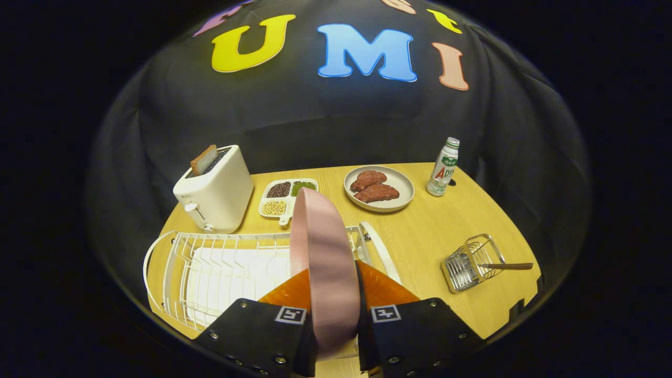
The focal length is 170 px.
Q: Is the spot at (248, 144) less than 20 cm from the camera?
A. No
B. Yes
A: A. No
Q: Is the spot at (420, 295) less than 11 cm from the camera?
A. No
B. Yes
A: A. No
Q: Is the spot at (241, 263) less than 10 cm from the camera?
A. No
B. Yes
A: A. No
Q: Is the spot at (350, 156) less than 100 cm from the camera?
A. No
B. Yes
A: B. Yes
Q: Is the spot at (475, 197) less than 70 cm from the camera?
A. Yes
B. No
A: A. Yes
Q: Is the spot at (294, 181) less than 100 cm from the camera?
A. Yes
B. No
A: A. Yes
